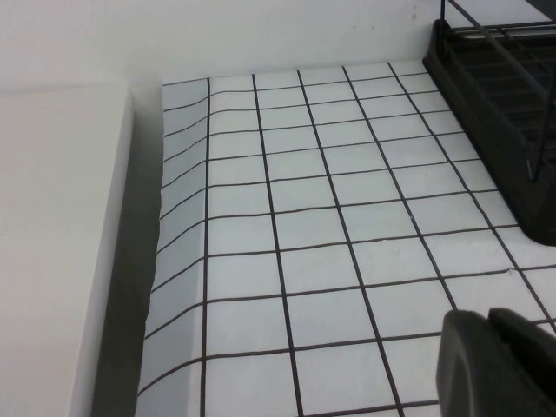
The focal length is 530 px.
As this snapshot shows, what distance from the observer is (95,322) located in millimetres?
340

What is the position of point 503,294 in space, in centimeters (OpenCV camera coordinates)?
(12.9, 4.6, 30.7)

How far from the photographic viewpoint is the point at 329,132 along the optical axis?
0.453 m

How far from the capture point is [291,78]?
53.5cm

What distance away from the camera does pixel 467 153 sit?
1.355ft

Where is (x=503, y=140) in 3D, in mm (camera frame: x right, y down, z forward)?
(159, -52, 380)

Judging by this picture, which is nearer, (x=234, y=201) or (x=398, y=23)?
(x=234, y=201)

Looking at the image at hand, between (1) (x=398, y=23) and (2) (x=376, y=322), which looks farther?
(1) (x=398, y=23)

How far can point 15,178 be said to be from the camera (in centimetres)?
44.4

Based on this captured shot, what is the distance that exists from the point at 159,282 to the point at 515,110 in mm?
321

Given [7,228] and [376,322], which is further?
[7,228]

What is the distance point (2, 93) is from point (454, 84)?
1.473 ft

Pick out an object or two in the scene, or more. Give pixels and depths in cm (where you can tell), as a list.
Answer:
- white block (52,243): 38.1 cm
- rack (496,104)

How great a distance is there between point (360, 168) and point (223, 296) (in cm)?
15.5

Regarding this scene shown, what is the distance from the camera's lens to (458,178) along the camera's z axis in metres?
0.391

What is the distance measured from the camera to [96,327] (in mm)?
338

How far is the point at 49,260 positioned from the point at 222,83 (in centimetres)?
25.7

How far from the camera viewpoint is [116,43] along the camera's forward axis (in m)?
0.526
